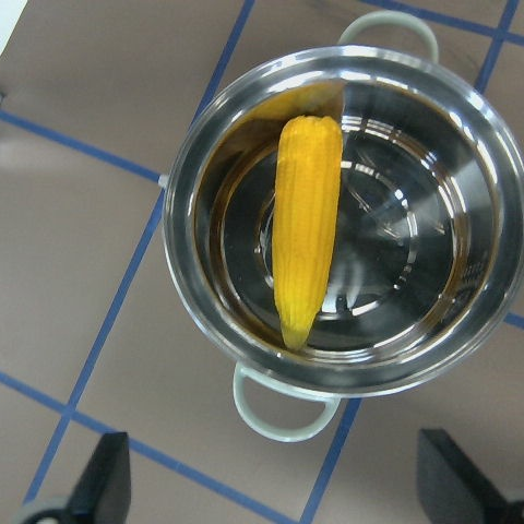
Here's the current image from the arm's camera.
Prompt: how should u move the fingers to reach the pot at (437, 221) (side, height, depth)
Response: Should be 151 mm to the right, 66 mm up and 247 mm forward.

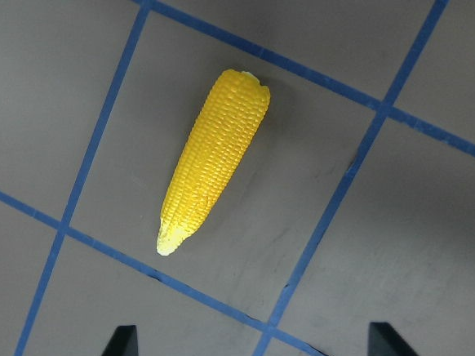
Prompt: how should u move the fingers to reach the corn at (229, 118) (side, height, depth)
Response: Should be 5 mm to the left, 106 mm up and 164 mm forward.

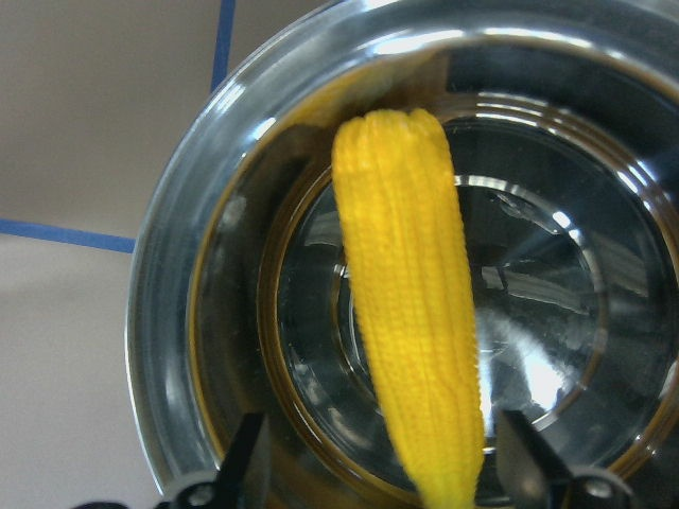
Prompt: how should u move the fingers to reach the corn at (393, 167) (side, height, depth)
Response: Should be 8 mm to the right, 89 mm up and 44 mm forward.

